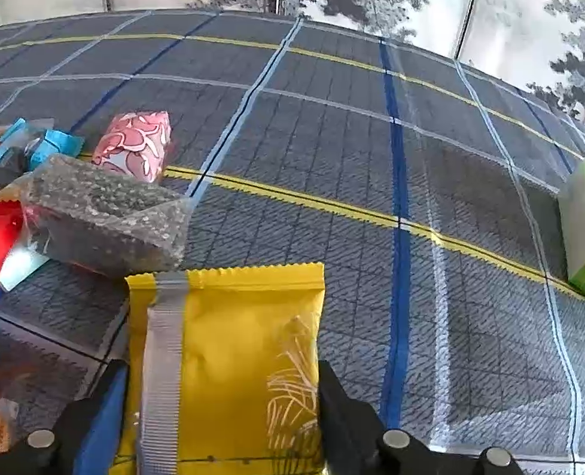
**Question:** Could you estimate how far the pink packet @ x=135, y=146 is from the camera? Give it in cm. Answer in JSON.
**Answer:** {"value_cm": 16}

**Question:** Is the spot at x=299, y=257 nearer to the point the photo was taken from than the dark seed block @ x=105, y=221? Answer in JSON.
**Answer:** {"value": false}

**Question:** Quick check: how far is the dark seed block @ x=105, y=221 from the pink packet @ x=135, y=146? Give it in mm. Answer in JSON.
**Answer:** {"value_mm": 66}

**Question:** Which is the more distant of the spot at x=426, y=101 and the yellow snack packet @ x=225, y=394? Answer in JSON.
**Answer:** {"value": "spot at x=426, y=101"}

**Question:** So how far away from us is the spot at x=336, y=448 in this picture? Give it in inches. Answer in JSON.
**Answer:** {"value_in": 3}

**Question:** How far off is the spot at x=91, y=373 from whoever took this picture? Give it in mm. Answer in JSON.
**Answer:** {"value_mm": 109}

